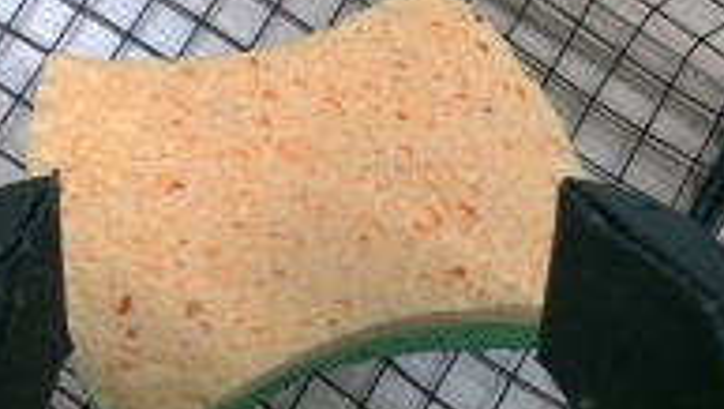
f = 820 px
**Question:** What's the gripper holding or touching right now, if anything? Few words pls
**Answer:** A sponge

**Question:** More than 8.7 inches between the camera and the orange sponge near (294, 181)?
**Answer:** No.

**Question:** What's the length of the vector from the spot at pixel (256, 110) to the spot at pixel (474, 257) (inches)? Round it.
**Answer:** About 2 inches.

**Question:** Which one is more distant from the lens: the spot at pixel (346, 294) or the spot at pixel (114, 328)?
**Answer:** The spot at pixel (346, 294).

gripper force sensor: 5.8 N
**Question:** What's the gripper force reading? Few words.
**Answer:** 5.8 N

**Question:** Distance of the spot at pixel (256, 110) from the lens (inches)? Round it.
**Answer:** About 6 inches.

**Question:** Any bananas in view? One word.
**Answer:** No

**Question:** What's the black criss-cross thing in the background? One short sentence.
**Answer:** It's a black wire mesh, like part of a wire basket.

